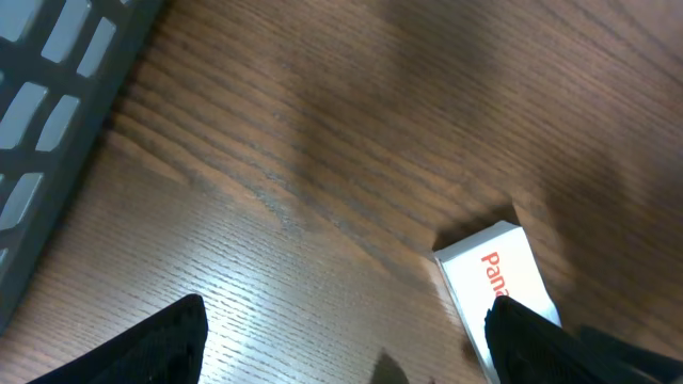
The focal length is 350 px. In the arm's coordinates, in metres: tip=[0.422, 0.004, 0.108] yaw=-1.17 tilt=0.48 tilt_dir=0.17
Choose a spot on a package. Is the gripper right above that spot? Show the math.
Package: pixel (489, 270)
Going straight down, the gripper lands at: (319, 249)
Error right in the image ≈ 0.094 m
Error up in the image ≈ -0.008 m
Image right, in the arm's axes = (cos(yaw), sin(yaw)) = (cos(-1.17), sin(-1.17)) = (0.390, -0.921)
Image up, in the arm's axes = (-sin(yaw), cos(yaw)) = (0.921, 0.390)
Move = error right · image right + error up · image up = 0.094 · (0.390, -0.921) + (-0.008) · (0.921, 0.390) = (0.029, -0.090) m
Target = tip + move = (0.422, 0.004) + (0.029, -0.090) = (0.451, -0.086) m
Distance to move = √(0.029² + (-0.090)²) = 0.095 m
Lined up (within 0.02 m)? 0.095 ≥ 0.02, so no
